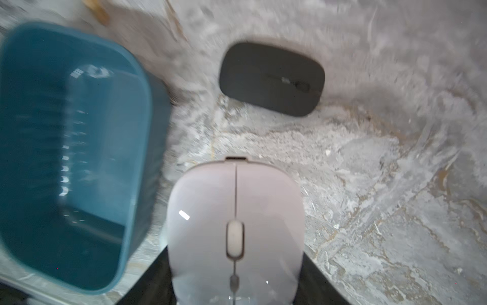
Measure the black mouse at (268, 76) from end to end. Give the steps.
Real size ≈ 10.6 cm
Edges: (222, 63), (321, 92)
Size in pixels = √((321 - 222)² + (92 - 63)²) = 103 px
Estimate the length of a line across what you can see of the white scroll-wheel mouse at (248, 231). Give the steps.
Real size ≈ 5.4 cm
Edges: (167, 231), (304, 231)
Size in pixels = 304 - 167 = 137 px
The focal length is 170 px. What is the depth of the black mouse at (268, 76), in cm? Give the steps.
Distance from the camera = focal length × real size / size in pixels = 170 × 10.6 / 103 = 17.5 cm
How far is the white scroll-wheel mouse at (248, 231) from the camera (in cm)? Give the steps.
Distance from the camera = focal length × real size / size in pixels = 170 × 5.4 / 137 = 6.7 cm
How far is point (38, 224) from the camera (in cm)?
21.6
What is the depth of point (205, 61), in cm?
19.0
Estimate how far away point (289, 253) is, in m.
0.066
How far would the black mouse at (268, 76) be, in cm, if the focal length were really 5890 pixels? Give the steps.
Distance from the camera = focal length × real size / size in pixels = 5890 × 10.6 / 103 = 606.2 cm
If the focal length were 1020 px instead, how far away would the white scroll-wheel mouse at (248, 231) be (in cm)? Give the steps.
Distance from the camera = focal length × real size / size in pixels = 1020 × 5.4 / 137 = 40.2 cm
